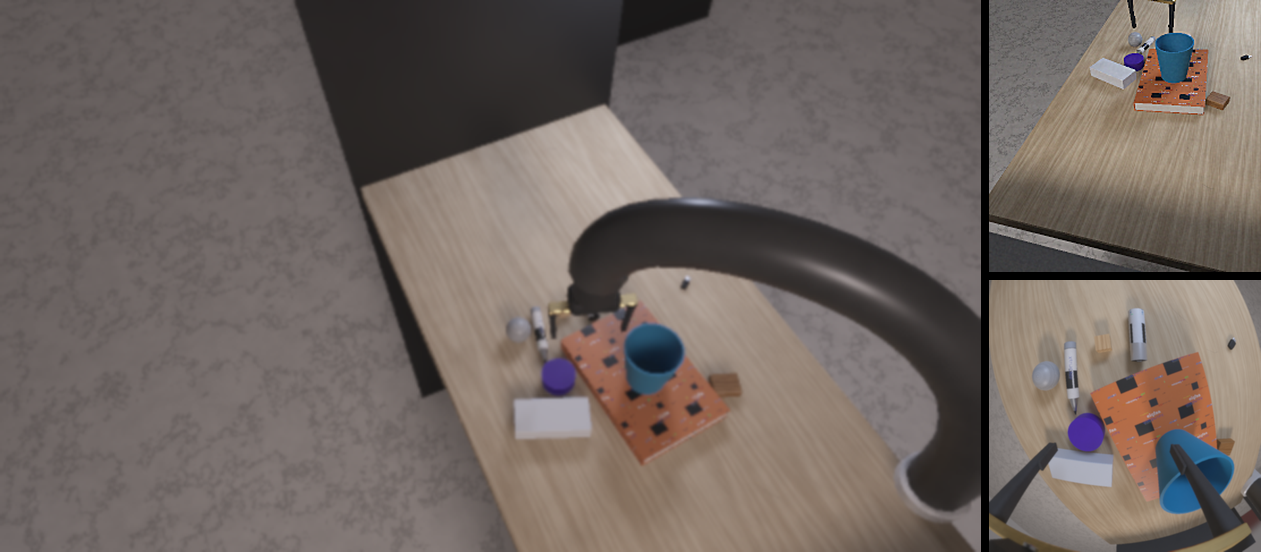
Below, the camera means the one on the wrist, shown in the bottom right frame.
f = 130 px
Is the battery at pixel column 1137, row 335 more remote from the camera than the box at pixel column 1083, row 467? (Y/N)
N.
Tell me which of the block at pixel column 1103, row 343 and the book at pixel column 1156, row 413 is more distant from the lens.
The book.
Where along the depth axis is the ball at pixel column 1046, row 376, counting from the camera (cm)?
Approximately 13.7cm.
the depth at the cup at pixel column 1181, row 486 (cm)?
Approximately 14.5cm.
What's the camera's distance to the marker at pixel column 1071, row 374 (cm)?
Approximately 15.7cm.
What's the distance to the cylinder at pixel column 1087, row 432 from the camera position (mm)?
Approximately 174mm.
